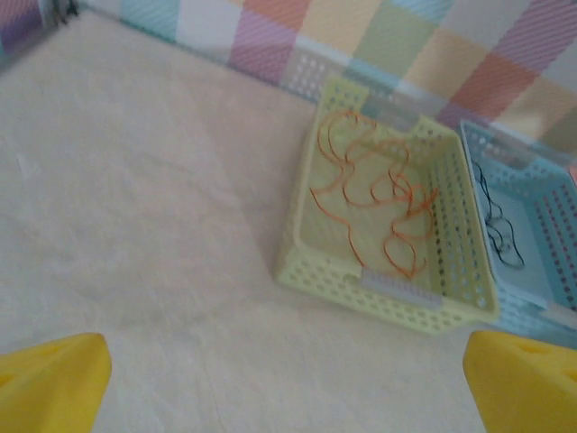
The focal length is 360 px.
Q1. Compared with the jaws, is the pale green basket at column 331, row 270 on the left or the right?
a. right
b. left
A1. a

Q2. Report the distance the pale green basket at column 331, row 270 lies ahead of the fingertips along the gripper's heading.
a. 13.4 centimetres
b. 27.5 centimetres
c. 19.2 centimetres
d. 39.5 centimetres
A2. c

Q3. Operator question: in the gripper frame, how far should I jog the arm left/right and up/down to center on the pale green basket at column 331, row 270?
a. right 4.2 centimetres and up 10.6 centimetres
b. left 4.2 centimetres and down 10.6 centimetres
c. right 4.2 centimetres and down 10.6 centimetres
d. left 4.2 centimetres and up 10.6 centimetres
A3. c

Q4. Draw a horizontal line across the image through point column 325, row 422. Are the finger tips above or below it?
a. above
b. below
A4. a

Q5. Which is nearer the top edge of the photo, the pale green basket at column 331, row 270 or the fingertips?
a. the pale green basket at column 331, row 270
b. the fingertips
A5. a

